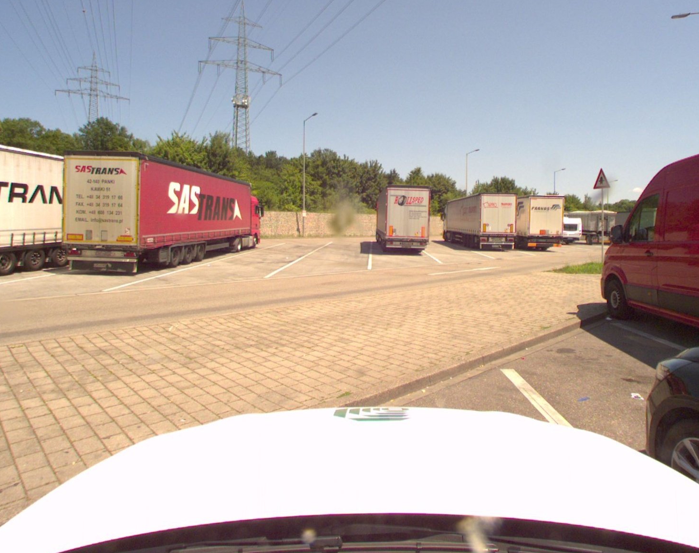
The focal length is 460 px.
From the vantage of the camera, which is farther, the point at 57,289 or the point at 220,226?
the point at 220,226

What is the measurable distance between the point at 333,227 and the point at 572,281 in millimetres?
40607

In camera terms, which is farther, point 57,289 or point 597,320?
point 57,289

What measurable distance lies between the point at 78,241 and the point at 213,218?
7.11 m

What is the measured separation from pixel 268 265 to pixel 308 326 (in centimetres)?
1351

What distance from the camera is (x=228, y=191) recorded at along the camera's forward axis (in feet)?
78.9

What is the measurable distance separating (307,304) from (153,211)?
9478 mm

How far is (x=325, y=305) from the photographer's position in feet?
28.6

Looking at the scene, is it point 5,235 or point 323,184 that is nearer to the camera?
point 5,235

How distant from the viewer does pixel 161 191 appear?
54.1ft

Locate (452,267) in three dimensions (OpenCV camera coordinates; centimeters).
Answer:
(436, -41, 1935)

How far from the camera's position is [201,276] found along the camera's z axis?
1580 cm

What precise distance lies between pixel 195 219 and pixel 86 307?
34.8ft

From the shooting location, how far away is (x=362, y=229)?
54.6 meters

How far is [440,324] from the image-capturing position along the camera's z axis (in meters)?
7.09

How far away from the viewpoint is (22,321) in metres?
8.18

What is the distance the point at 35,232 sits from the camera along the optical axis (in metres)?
16.2

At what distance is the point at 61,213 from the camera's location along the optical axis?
14.9 m

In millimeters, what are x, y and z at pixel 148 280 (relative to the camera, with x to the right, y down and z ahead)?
(-6288, 77, 14805)

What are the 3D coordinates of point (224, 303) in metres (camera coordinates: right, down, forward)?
(-2.59, 0.53, 9.80)

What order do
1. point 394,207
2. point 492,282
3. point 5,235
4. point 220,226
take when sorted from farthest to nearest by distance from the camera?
point 394,207, point 220,226, point 5,235, point 492,282

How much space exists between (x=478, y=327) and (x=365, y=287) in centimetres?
582

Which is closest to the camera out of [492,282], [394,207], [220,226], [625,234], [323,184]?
[625,234]
